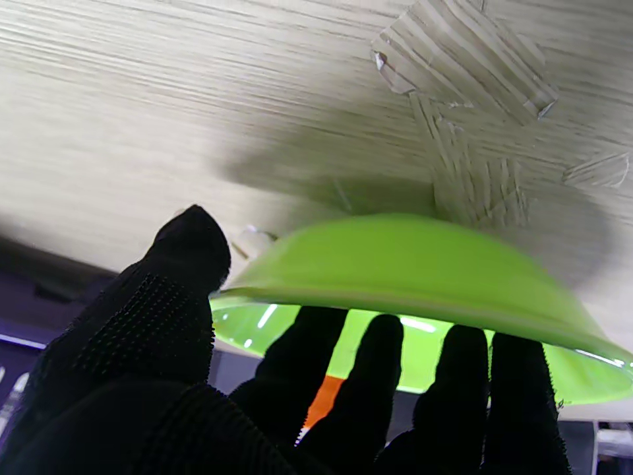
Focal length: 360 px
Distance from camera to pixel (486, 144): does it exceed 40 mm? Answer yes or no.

yes

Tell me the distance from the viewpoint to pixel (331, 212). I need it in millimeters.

141

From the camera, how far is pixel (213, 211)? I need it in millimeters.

159

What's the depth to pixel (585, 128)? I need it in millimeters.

84

